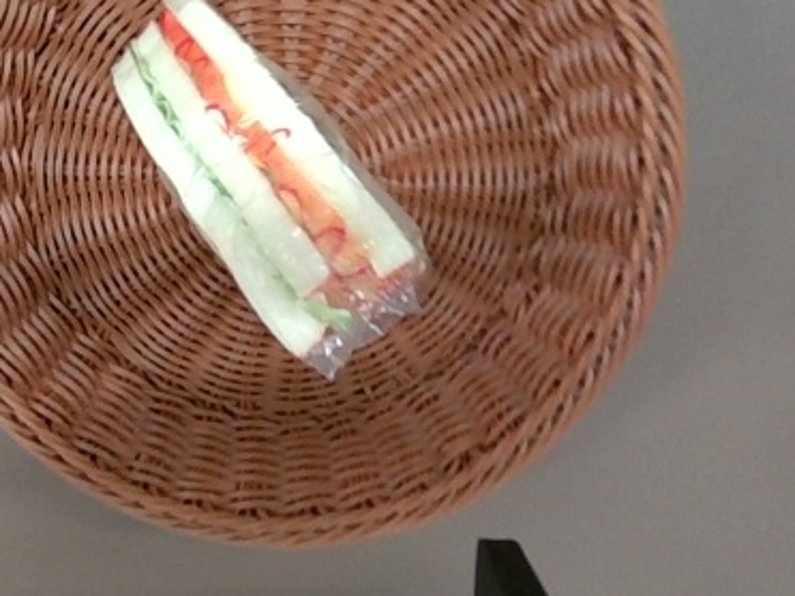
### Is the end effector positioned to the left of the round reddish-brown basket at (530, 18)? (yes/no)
Yes.

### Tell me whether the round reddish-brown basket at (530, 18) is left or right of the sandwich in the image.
right

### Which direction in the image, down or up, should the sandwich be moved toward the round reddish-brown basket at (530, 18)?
up

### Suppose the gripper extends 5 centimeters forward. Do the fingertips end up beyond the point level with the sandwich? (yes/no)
No.

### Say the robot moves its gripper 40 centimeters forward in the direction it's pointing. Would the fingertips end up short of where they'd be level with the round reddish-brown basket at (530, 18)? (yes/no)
No.

